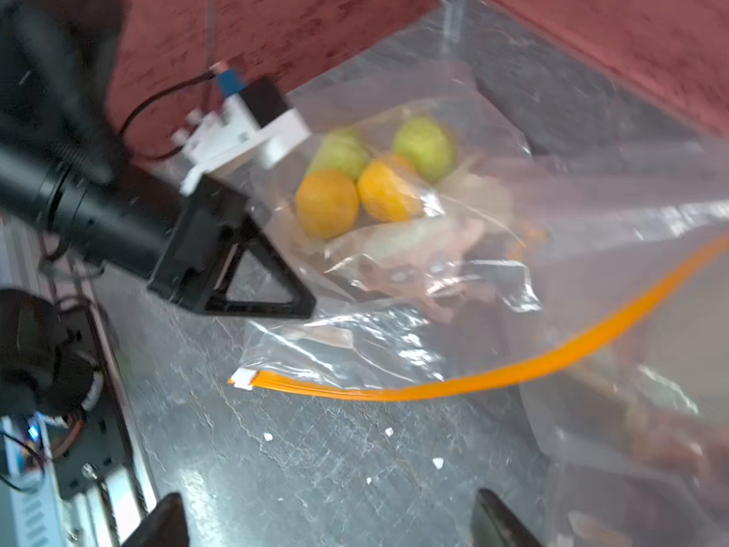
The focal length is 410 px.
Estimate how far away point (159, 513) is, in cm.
8.4
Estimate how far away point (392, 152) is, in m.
0.47
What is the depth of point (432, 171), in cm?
44.0
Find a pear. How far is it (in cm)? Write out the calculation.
Location: (340, 152)
Opposite edges: (316, 150), (370, 157)
Apparent size = sqrt((370 - 316)^2 + (157 - 150)^2) = 54 px
Real size ≈ 6.4 cm
Depth = focal length * real size / apparent size = 410 * 6.4 / 54 = 48.6 cm
